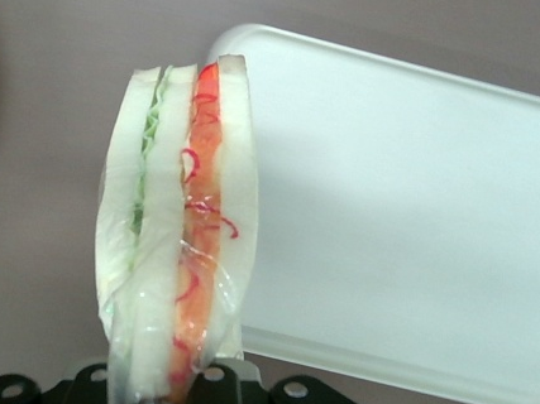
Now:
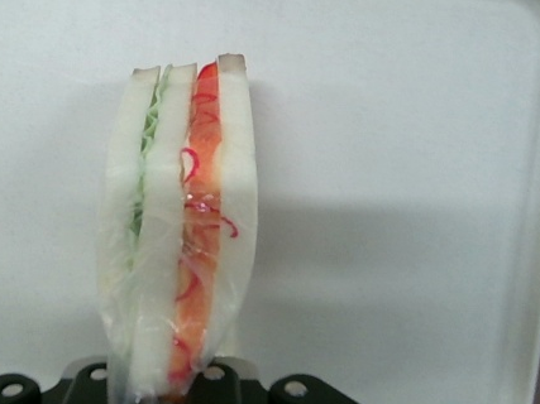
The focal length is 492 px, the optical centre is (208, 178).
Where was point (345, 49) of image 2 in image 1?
[536, 149]
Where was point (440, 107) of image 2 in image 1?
out of view
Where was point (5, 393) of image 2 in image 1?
on the gripper
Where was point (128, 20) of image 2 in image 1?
[414, 109]
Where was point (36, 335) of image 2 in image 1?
[309, 279]
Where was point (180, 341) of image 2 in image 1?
moved
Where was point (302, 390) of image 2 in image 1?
on the gripper
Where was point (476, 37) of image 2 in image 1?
out of view
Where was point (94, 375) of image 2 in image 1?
on the gripper
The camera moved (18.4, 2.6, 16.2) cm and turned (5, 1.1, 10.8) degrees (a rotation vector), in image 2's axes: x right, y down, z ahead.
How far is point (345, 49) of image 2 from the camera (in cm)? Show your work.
Match in image 1: (536, 149)
Lens distortion: small
With the camera's turn undone = (536, 149) rotated by (-5, -1.1, -10.8) degrees = (513, 133)
Shift in x = 513 - 345 = 168 px
Pixels from centre = 513 - 208 = 305 px
Depth = (focal length · move right - pixels from centre · move ahead) / shift = (492 · 18.4 - 305 · 16.2) / 168 = (9052.8 - 4941) / 168 = 4111.8 / 168 = 24.5 cm
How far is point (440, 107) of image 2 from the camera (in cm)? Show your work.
Match in image 1: out of view, so can't triangulate
Estimated depth ≈ 24.2 cm
